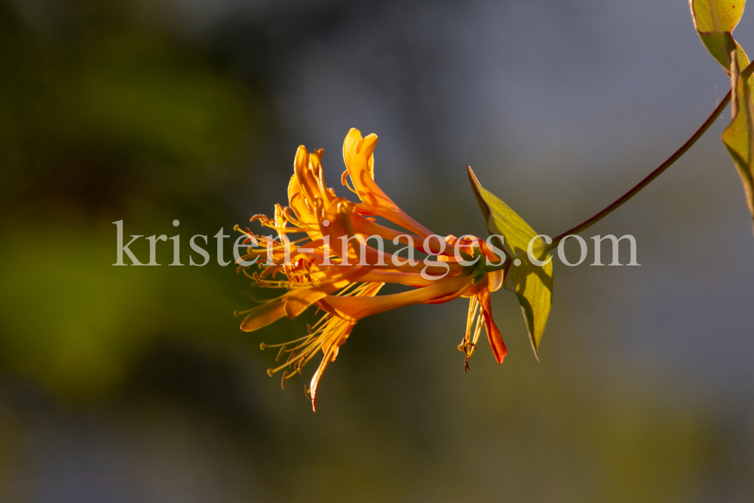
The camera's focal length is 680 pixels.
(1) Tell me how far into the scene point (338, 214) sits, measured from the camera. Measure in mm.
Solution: 141 millimeters
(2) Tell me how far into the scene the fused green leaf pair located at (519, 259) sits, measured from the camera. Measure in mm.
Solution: 145 millimeters
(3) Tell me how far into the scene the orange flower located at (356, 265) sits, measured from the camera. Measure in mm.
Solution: 148 millimeters
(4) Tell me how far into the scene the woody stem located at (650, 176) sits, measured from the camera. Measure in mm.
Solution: 126 millimeters
